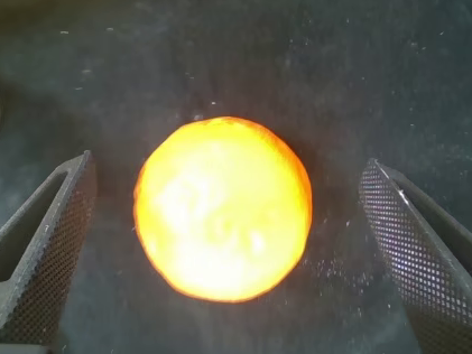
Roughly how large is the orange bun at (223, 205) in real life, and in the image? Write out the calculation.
Actual size ≈ 6.8 cm
Edges: (223, 117), (223, 301)
Apparent size = 301 − 117 = 184 px
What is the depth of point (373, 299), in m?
0.195
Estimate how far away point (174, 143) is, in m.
0.130
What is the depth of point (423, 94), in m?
0.165
